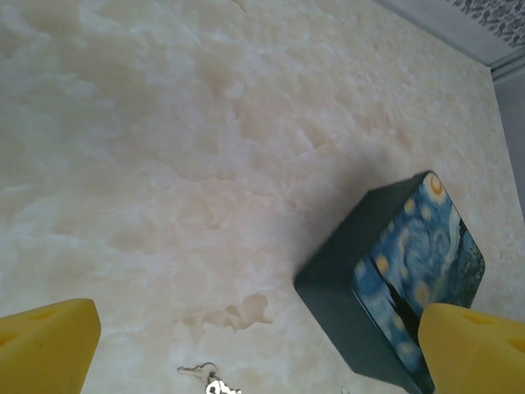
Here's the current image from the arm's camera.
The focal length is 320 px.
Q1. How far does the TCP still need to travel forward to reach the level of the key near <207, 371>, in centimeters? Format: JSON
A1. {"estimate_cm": 9.2}

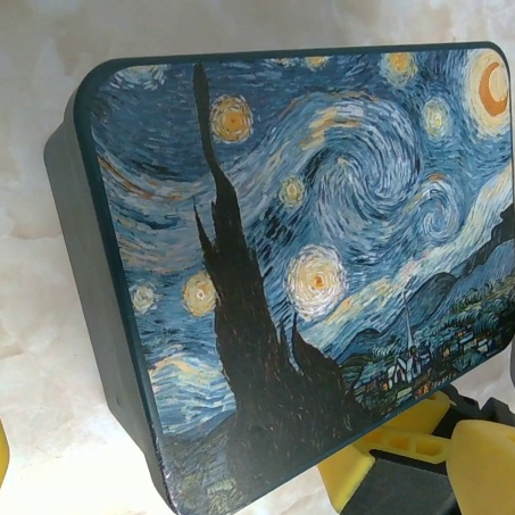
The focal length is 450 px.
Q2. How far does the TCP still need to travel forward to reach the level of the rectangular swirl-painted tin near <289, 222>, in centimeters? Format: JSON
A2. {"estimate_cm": 5.7}

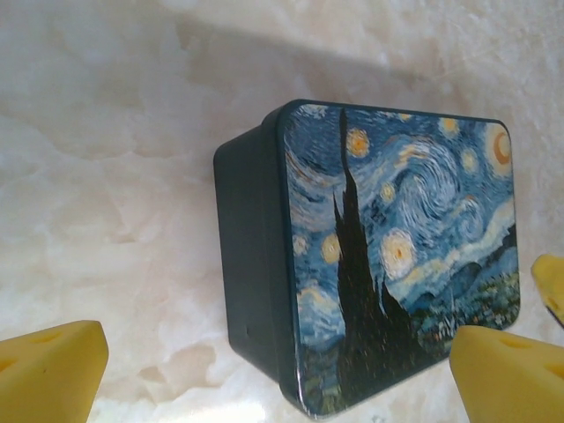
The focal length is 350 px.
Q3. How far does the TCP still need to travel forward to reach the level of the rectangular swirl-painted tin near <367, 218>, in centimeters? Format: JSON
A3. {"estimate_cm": 6.6}

